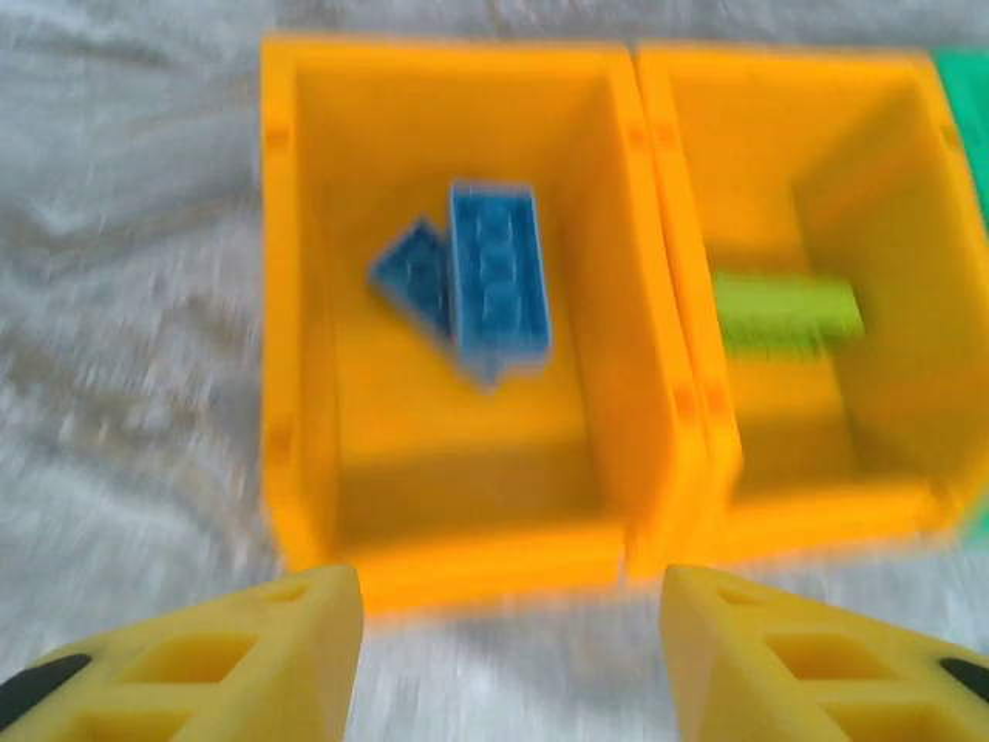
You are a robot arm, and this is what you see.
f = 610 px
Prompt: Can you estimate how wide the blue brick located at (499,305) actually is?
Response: Somewhere near 1.3 inches.

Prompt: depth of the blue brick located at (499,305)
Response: About 8.2 inches.

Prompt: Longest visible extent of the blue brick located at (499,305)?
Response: I'd guess 2.5 inches.

